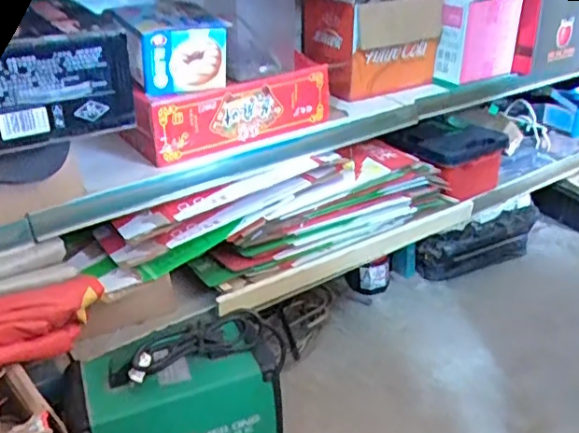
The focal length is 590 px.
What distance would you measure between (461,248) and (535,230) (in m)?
0.331

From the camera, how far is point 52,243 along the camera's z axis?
3.280ft

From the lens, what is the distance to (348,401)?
1276 mm

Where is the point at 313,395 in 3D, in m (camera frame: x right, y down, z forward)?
(0.050, 0.375, 1.247)

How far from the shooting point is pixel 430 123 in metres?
1.522

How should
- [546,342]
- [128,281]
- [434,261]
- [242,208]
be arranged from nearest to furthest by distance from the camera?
[128,281]
[242,208]
[546,342]
[434,261]

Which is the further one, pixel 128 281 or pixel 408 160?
pixel 408 160

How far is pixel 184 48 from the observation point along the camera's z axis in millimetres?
1127

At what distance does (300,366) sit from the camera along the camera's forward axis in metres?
1.338

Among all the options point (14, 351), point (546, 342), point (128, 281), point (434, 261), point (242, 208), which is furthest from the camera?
point (434, 261)

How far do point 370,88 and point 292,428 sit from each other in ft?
2.694

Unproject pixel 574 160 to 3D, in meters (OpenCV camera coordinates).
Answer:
(0.866, -0.169, 1.804)

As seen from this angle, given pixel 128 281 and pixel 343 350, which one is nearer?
pixel 128 281

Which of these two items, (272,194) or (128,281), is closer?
(128,281)

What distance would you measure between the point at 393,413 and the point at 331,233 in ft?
1.328

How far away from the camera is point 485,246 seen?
1.611 m

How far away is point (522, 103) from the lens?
5.336 feet

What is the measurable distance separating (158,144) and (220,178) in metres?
0.135

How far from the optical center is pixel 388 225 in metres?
1.420

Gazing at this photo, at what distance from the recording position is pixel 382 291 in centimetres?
157.7

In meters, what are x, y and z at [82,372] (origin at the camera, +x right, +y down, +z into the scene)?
(-0.339, 0.257, 0.975)

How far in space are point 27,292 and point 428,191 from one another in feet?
2.996

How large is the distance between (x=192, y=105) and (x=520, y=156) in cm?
102.2
